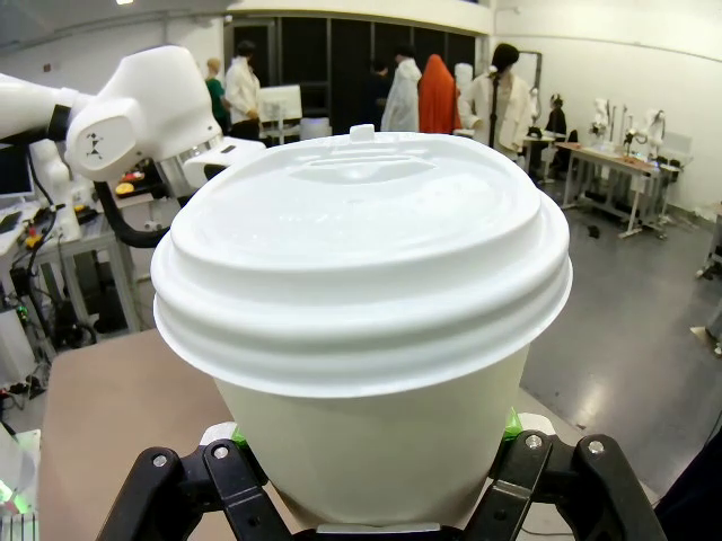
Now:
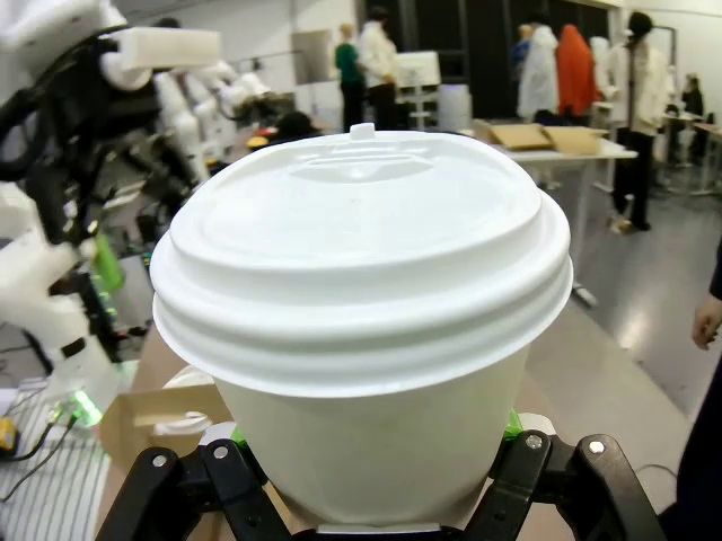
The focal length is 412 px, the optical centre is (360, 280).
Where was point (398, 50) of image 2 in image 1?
[262, 85]
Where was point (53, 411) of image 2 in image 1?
out of view
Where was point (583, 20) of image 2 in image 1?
[449, 48]
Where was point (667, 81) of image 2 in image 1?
[530, 105]
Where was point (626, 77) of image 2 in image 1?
[488, 107]
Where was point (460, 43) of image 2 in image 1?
[325, 74]
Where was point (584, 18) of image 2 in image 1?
[451, 46]
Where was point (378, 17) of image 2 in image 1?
[245, 53]
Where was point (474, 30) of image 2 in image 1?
[338, 62]
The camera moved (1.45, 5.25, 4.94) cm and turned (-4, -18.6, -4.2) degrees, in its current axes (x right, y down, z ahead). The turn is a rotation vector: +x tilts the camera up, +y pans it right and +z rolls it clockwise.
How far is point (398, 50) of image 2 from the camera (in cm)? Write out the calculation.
Match in image 1: (262, 85)
Lens distortion: too large to triangulate
Depth by eye ~ 552.1 cm
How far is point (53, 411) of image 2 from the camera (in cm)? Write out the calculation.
Match in image 1: out of view, so can't triangulate
Depth by eye ~ 63.2 cm
